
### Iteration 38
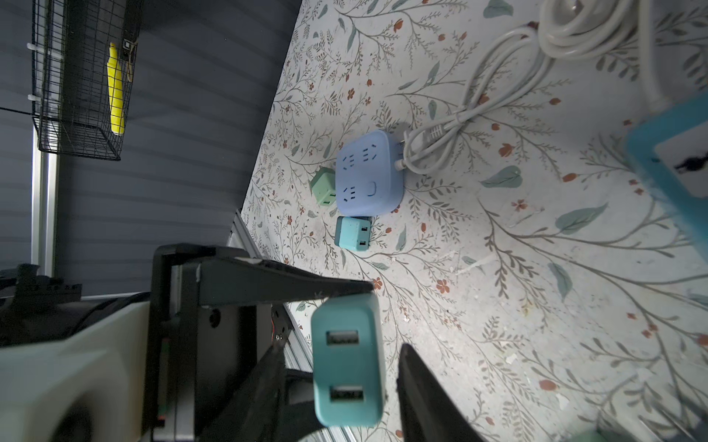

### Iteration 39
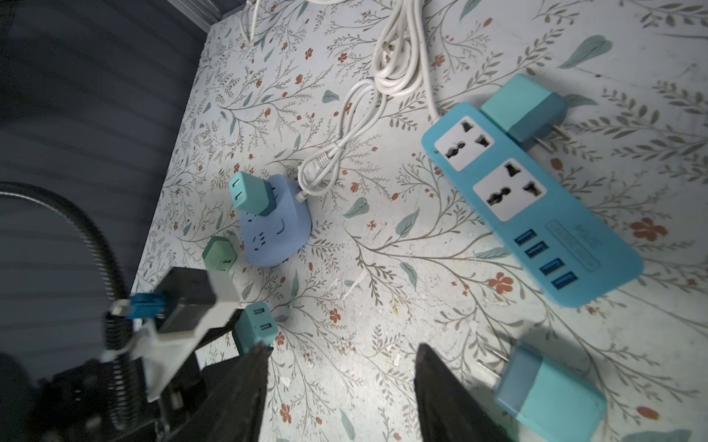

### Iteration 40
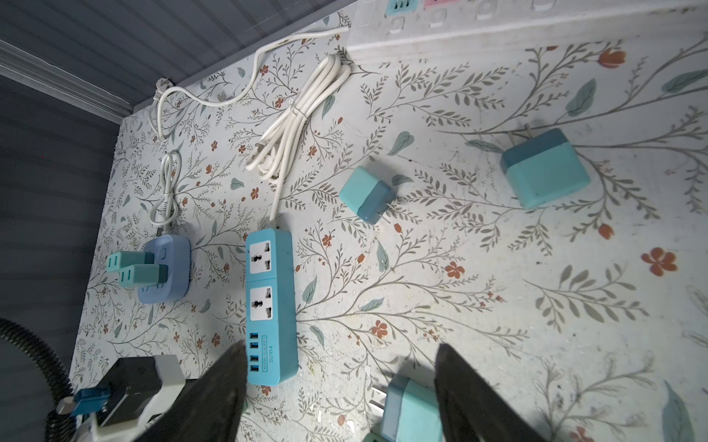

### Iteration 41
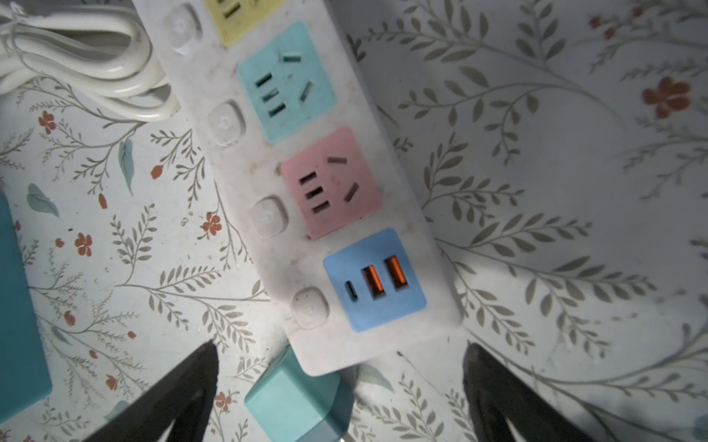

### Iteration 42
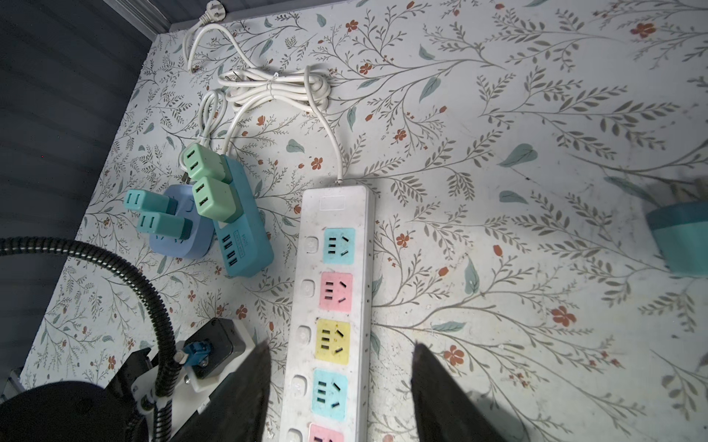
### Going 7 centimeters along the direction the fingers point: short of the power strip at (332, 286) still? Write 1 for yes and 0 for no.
1

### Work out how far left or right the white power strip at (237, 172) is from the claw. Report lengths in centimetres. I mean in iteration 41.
Left by 4.3 centimeters.

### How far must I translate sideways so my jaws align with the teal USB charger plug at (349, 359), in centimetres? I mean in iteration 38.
Right by 0.4 centimeters.

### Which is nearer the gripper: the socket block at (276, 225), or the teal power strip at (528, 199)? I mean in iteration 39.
The teal power strip.

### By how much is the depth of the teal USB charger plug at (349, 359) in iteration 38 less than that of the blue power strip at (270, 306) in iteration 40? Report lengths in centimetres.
18.6 centimeters.

